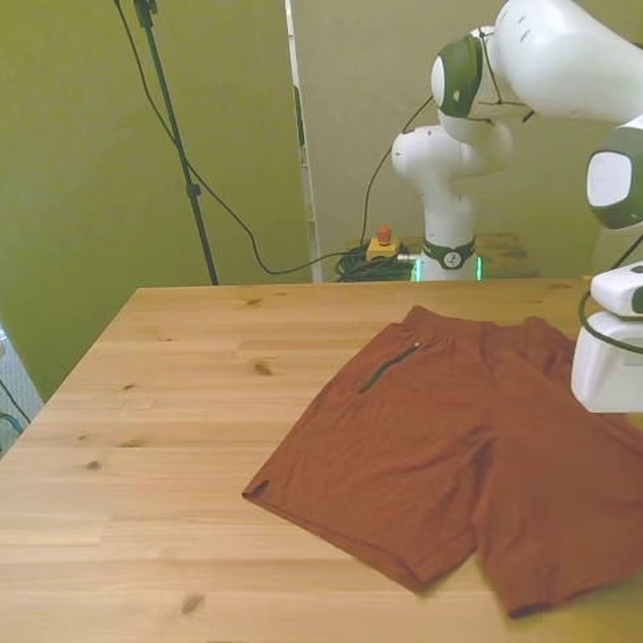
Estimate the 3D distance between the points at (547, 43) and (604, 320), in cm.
34.3
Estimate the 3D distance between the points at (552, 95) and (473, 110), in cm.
18.6
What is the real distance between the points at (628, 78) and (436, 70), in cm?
27.7
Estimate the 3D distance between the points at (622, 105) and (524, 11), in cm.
15.6
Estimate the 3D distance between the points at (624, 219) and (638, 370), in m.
0.126
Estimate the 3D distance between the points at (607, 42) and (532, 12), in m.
0.096
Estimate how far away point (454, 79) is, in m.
0.718
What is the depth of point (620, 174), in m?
0.419
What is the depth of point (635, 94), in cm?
55.8
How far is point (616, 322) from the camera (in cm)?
38.4
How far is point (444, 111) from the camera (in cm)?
76.7
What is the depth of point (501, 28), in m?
0.632
